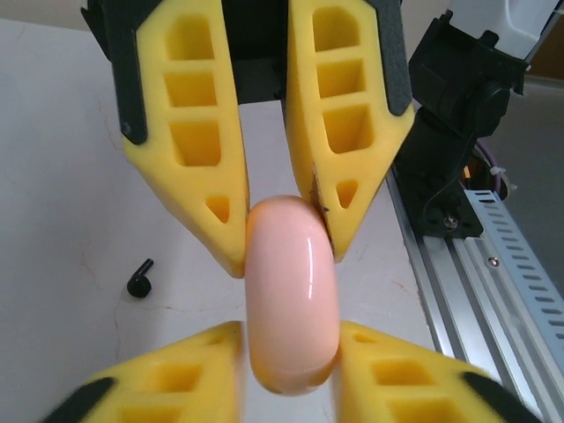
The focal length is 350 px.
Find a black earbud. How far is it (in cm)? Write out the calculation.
Location: (139, 278)
Edge pixels: (138, 298), (141, 264)
Apparent span = √((141 - 138)² + (298 - 264)²) = 34 px
Physical span ≈ 2.6 cm
Depth = focal length × physical span / apparent span = 350 × 2.6 / 34 = 26.8 cm
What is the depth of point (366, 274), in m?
0.288
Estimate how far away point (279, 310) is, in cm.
6.5
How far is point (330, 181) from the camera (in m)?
0.077
